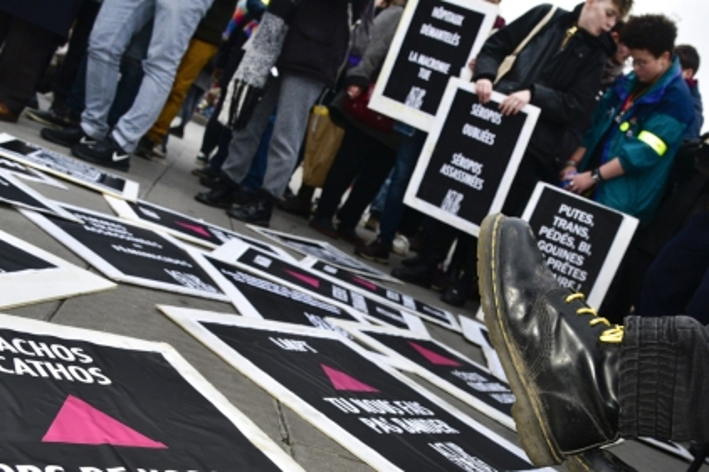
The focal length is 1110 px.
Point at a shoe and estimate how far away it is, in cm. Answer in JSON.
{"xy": [548, 346], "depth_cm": 114.9}
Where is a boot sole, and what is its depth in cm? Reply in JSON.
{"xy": [508, 353], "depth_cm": 118.0}
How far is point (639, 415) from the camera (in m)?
1.077
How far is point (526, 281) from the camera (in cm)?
120.6
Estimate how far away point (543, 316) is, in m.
1.169
